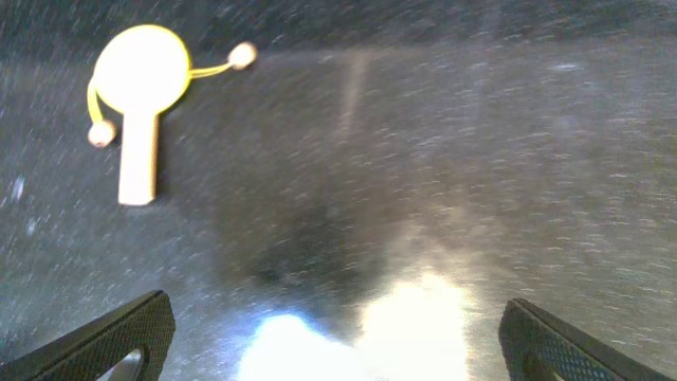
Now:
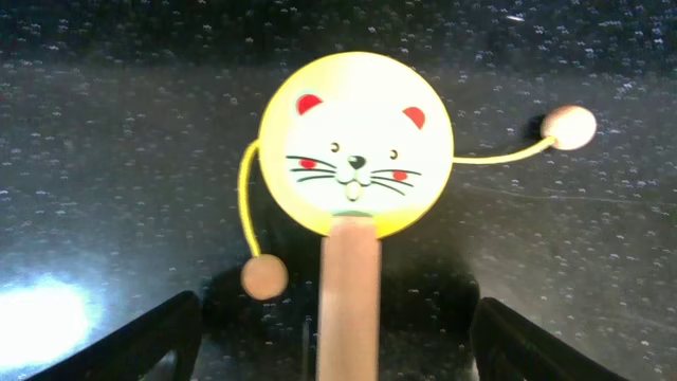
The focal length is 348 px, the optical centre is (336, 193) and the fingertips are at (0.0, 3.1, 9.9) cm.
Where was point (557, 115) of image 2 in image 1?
[236, 47]
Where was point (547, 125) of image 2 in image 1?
[230, 52]
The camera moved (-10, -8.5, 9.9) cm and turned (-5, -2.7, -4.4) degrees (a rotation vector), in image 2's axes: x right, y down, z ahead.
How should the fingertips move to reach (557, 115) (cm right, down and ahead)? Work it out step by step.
Same point in image 1: (236, 47)
Lens distortion: small
Without the rotation = (236, 47) rotated by (5, 2.7, 4.4) degrees = (263, 5)
Disparity in x = 263 − 557 = -294 px
Pixels from centre = 263 − 336 = -73 px
Depth = (focal length × move right − pixels from centre × move ahead) / disparity = (348 × (-10) − (-73) × 9.9) / (-294) = (-3480 − (-722.7)) / (-294) = -2757.3 / (-294) = 9.4 cm
Right of the camera = (x − centre x) × depth / focal length = (557 − 336) × 9.4 / 348 = 6.0 cm
Down from the camera = (y − centre y) × depth / focal length = (115 − 193) × 9.4 / 348 = -2.1 cm
Offset = (right, down, depth) − fingertips = (6.0, -2.1, 9.4) − (0.0, 3.1, 9.9) = (6.0, -5.2, -0.5) cm
Is that point where the fingertips would close? no
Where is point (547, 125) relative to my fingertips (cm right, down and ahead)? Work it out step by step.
Same point in image 1: (230, 52)
Lens distortion: small
Without the rotation = (230, 52) rotated by (5, 2.7, 4.4) degrees = (256, 10)
Disparity in x = 256 − 547 = -291 px
Pixels from centre = 256 − 336 = -80 px
Depth = (focal length × move right − pixels from centre × move ahead) / disparity = (348 × (-10) − (-80) × 9.9) / (-291) = (-3480 − (-792)) / (-291) = -2688 / (-291) = 9.2 cm
Right of the camera = (x − centre x) × depth / focal length = (547 − 336) × 9.2 / 348 = 5.6 cm
Down from the camera = (y − centre y) × depth / focal length = (125 − 193) × 9.2 / 348 = -1.8 cm
Offset = (right, down, depth) − fingertips = (5.6, -1.8, 9.2) − (0.0, 3.1, 9.9) = (5.6, -4.9, -0.7) cm
Is that point where the fingertips would close? no
